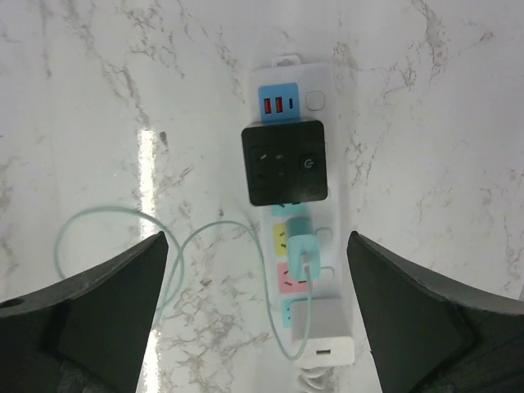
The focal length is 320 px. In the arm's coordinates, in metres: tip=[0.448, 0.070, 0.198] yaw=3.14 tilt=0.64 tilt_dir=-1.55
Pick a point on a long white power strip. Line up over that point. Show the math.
Long white power strip: at (321, 82)
Going straight down, the gripper lands at: (260, 197)
Gap right in the picture ≈ 0.056 m
Gap up in the picture ≈ 0.091 m
Picture right, in the arm's axes = (cos(yaw), sin(yaw)) = (cos(3.14), sin(3.14)) = (-1.000, 0.002)
Picture up, in the arm's axes = (-sin(yaw), cos(yaw)) = (-0.002, -1.000)
Move = gap right × picture right + gap up × picture up = 0.056 × (-1.000, 0.002) + 0.091 × (-0.002, -1.000) = (-0.056, -0.091) m
Goal = tip + move = (0.448, 0.070) + (-0.056, -0.091) = (0.392, -0.021) m
Length of the move = √((-0.056)² + (-0.091)²) = 0.107 m
Lined up before the move (within 0.02 m)? 0.107 ≥ 0.02, so no
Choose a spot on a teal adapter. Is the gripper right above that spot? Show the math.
Teal adapter: at (300, 246)
Going straight down, the gripper lands at: (260, 197)
Gap right in the picture ≈ 0.033 m
Gap up in the picture ≈ -0.047 m
Picture right, in the arm's axes = (cos(yaw), sin(yaw)) = (cos(3.14), sin(3.14)) = (-1.000, 0.002)
Picture up, in the arm's axes = (-sin(yaw), cos(yaw)) = (-0.002, -1.000)
Move = gap right × picture right + gap up × picture up = 0.033 × (-1.000, 0.002) + (-0.047) × (-0.002, -1.000) = (-0.033, 0.047) m
Goal = tip + move = (0.448, 0.070) + (-0.033, 0.047) = (0.415, 0.117) m
Length of the move = √((-0.033)² + 0.047²) = 0.057 m
Lined up (within 0.02 m)? 0.057 ≥ 0.02, so no
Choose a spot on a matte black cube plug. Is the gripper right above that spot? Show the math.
Matte black cube plug: at (286, 161)
Going straight down, the gripper lands at: (260, 197)
Gap right in the picture ≈ 0.019 m
Gap up in the picture ≈ 0.027 m
Picture right, in the arm's axes = (cos(yaw), sin(yaw)) = (cos(3.14), sin(3.14)) = (-1.000, 0.002)
Picture up, in the arm's axes = (-sin(yaw), cos(yaw)) = (-0.002, -1.000)
Move = gap right × picture right + gap up × picture up = 0.019 × (-1.000, 0.002) + 0.027 × (-0.002, -1.000) = (-0.019, -0.027) m
Goal = tip + move = (0.448, 0.070) + (-0.019, -0.027) = (0.429, 0.043) m
Length of the move = √((-0.019)² + (-0.027)²) = 0.033 m
Lined up (within 0.02 m)? 0.033 ≥ 0.02, so no
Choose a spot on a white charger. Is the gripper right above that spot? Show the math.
White charger: at (321, 336)
Going straight down, the gripper lands at: (260, 197)
Gap right in the picture ≈ 0.052 m
Gap up in the picture ≈ -0.127 m
Picture right, in the arm's axes = (cos(yaw), sin(yaw)) = (cos(3.14), sin(3.14)) = (-1.000, 0.002)
Picture up, in the arm's axes = (-sin(yaw), cos(yaw)) = (-0.002, -1.000)
Move = gap right × picture right + gap up × picture up = 0.052 × (-1.000, 0.002) + (-0.127) × (-0.002, -1.000) = (-0.052, 0.127) m
Goal = tip + move = (0.448, 0.070) + (-0.052, 0.127) = (0.396, 0.197) m
Length of the move = √((-0.052)² + 0.127²) = 0.137 m
Lined up (within 0.02 m)? 0.137 ≥ 0.02, so no
